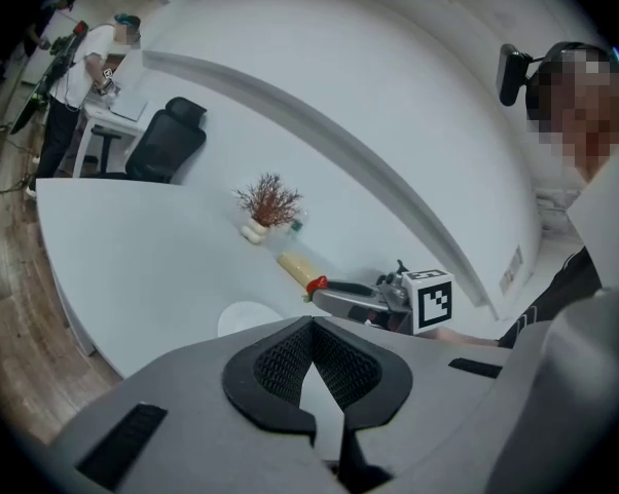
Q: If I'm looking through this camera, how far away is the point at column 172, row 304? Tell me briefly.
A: About 0.188 m.
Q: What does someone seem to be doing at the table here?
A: Handling a red object with a gripper
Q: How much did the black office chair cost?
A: I can't tell the chair's price from a photo.
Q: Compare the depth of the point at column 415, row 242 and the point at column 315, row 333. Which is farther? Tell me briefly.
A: The point at column 415, row 242 sits farther back.
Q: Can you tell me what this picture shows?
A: A wide-angle view over a white table in a bright room, with grippers, a small red object, a white round item and a vase of reddish branches, and people around the room.
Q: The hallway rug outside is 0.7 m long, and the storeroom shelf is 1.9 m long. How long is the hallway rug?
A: The hallway rug is 0.7 m long.
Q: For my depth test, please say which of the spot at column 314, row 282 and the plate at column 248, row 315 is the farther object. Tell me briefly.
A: It's the plate.
